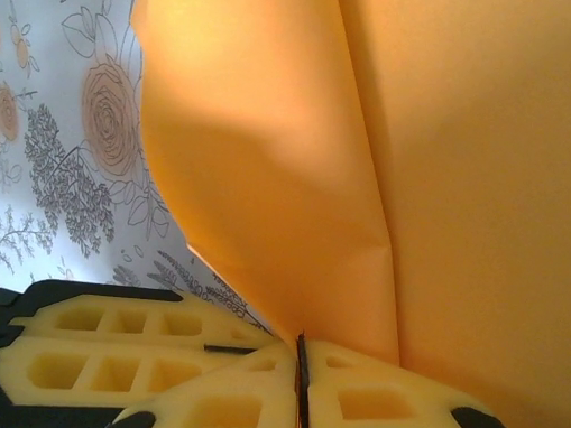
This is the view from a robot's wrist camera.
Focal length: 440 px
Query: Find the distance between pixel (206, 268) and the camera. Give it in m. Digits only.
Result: 0.131
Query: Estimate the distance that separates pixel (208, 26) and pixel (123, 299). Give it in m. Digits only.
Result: 0.073
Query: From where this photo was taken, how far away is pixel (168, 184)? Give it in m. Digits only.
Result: 0.103
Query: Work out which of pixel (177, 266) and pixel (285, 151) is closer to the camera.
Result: pixel (285, 151)
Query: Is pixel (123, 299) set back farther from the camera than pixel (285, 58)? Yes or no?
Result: Yes.
